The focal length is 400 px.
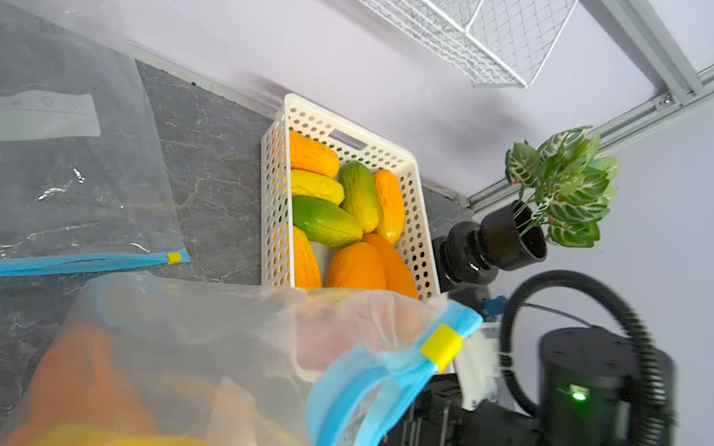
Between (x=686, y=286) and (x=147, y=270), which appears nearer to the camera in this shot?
(x=147, y=270)

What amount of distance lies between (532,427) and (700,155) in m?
0.641

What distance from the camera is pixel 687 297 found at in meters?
0.676

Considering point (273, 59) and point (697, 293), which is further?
point (697, 293)

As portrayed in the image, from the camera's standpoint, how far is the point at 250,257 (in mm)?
488

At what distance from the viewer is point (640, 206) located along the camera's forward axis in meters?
0.748

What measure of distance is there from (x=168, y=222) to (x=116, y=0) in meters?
0.256

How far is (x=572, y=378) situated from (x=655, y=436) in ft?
0.147

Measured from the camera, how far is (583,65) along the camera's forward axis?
667 millimetres

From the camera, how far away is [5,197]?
1.081 ft

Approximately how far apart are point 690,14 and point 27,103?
0.820 metres

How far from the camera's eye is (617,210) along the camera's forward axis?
0.770 metres

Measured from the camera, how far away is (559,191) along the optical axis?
1.727 feet

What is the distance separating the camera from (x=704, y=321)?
0.656 m

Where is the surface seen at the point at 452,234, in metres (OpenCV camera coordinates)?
(0.147, 0.019, 0.666)

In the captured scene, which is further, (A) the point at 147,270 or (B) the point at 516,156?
(B) the point at 516,156

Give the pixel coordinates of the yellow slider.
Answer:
[442,345]

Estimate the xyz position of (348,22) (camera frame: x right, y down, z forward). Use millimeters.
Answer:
(-14, -242, 539)
